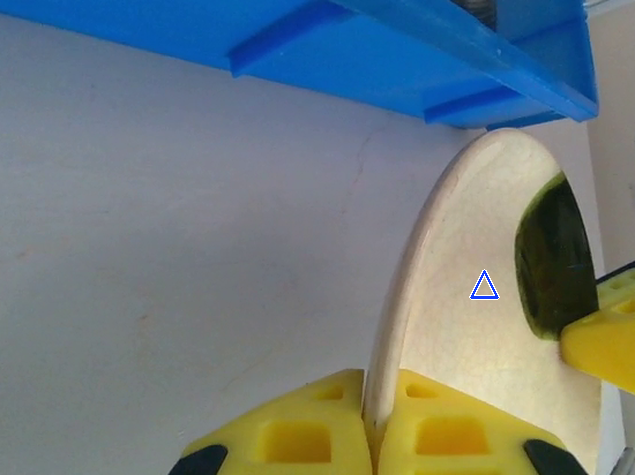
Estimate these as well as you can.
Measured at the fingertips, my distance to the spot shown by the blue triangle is 2 inches.
